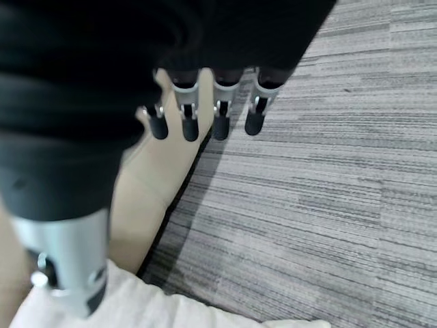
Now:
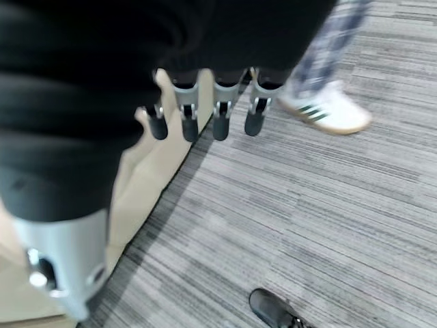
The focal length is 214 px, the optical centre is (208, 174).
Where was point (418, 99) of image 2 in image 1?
out of view
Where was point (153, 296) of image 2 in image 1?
out of view
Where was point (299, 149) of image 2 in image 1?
[355, 123]
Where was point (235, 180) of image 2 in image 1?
[270, 179]
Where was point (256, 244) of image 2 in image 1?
[333, 273]
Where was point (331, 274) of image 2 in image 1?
out of view
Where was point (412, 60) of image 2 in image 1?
out of view
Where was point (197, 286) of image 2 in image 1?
out of view
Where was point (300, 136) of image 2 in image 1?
[349, 107]
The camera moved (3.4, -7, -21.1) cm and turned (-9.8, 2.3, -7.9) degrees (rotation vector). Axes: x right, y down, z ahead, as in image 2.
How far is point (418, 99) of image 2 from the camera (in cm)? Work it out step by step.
Match in image 1: out of view, so can't triangulate
Estimated depth ~ 62.4 cm
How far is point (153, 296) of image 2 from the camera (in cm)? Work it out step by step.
Match in image 1: out of view, so can't triangulate
Estimated depth ~ 61.4 cm
